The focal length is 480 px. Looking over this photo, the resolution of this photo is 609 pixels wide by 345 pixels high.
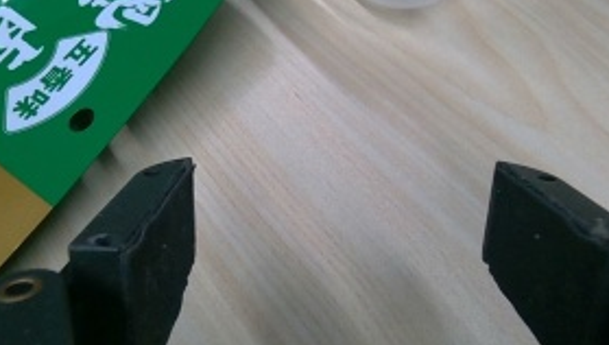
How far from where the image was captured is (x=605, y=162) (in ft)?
0.478

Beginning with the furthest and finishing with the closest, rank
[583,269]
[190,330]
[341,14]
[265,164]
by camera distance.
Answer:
[341,14], [265,164], [190,330], [583,269]

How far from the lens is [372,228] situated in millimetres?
136

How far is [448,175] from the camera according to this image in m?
0.143

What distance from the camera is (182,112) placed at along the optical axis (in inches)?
5.94

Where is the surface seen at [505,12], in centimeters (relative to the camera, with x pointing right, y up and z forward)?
(7.3, 5.8, 17.1)

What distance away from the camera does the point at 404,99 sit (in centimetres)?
15.4

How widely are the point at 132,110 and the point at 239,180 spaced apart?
0.129 feet

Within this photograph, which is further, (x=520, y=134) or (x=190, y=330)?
(x=520, y=134)

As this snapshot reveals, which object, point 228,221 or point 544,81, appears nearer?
point 228,221

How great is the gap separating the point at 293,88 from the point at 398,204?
51mm

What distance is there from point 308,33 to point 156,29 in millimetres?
52

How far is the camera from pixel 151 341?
0.074 meters

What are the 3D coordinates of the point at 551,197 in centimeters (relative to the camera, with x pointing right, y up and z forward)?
(4.2, -0.4, 8.1)

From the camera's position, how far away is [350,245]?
0.134 meters

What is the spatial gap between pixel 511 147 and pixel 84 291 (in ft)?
0.417

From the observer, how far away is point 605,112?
0.153m

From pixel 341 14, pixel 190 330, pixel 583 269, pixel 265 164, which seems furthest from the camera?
pixel 341 14

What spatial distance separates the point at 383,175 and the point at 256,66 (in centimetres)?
5.6

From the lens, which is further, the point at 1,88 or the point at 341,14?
the point at 341,14

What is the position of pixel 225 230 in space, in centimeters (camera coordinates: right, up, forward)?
(-2.2, -1.6, 13.5)

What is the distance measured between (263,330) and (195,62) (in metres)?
0.090

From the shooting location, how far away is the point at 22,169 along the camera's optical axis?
0.135 meters
